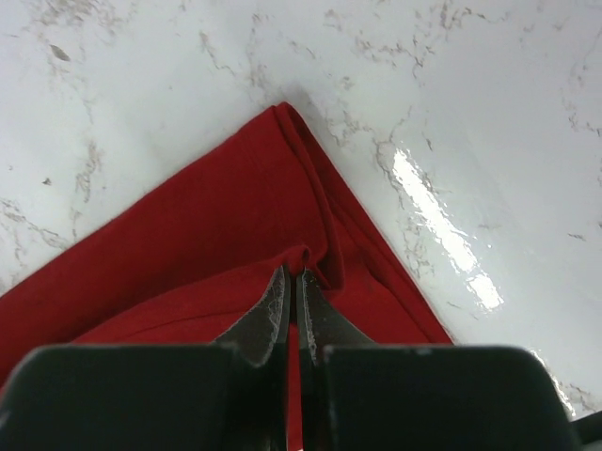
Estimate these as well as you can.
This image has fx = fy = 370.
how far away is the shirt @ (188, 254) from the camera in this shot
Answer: The depth is 22.7 centimeters.
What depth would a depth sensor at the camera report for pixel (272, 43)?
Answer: I'd estimate 19.6 centimeters.
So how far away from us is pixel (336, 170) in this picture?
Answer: Somewhere near 20.4 centimeters.
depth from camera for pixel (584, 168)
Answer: Looks like 18.5 centimeters.
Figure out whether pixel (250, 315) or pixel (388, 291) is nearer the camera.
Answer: Should be pixel (250, 315).
